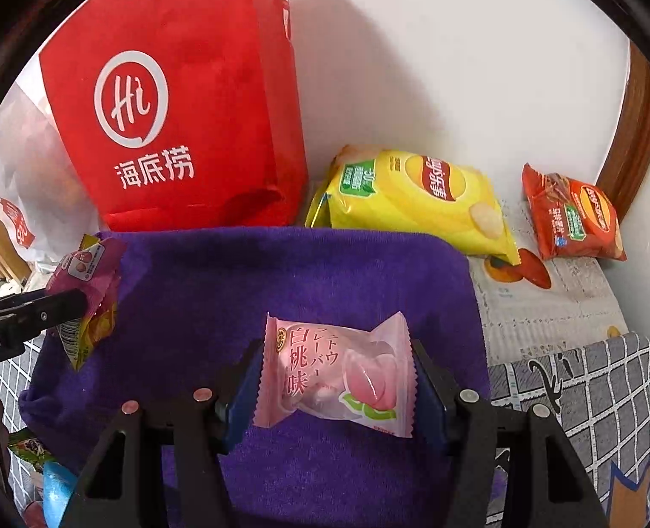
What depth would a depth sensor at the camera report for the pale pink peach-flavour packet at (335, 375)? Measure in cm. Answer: 9.4 centimetres
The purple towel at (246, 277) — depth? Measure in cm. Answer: 19.2 centimetres
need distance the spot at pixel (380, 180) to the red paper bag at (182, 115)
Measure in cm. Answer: 16.1 centimetres
